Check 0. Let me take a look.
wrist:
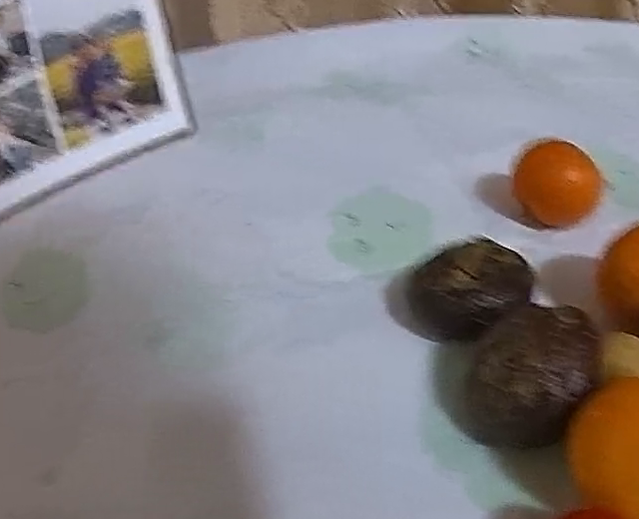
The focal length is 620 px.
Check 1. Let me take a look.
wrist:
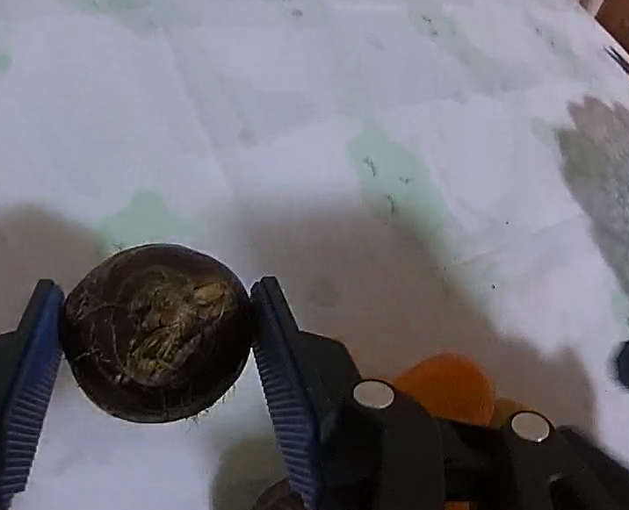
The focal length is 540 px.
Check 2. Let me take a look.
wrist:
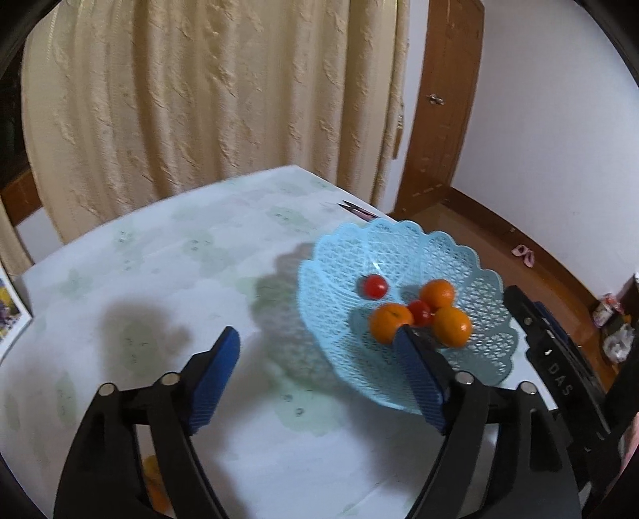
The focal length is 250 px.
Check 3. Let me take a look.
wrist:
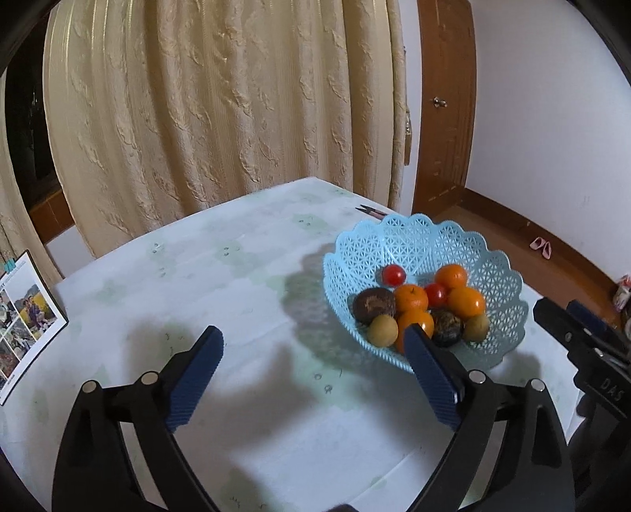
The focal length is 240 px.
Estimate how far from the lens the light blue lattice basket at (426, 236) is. 28.7 centimetres
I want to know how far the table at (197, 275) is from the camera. 30.6 centimetres
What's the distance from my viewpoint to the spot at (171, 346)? 21.9 centimetres
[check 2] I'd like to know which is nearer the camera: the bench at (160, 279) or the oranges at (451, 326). the oranges
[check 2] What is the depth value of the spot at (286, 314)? 23.7 centimetres
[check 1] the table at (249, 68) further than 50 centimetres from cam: no
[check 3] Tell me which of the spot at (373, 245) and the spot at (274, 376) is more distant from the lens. the spot at (373, 245)
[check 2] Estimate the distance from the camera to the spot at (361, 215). 38.2 centimetres
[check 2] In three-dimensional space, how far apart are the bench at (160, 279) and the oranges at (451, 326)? 32.0 centimetres
